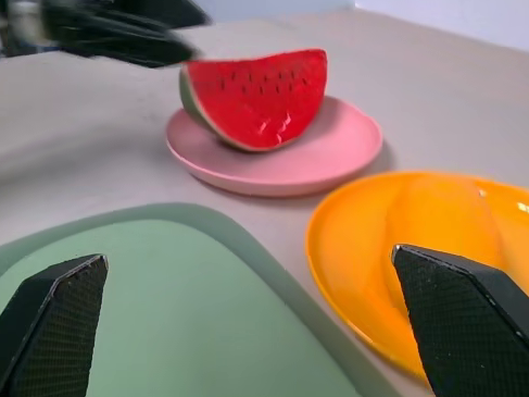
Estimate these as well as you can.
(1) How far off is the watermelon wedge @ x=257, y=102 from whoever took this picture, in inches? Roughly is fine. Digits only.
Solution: 15
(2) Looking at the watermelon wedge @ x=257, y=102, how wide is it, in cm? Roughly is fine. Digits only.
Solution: 8
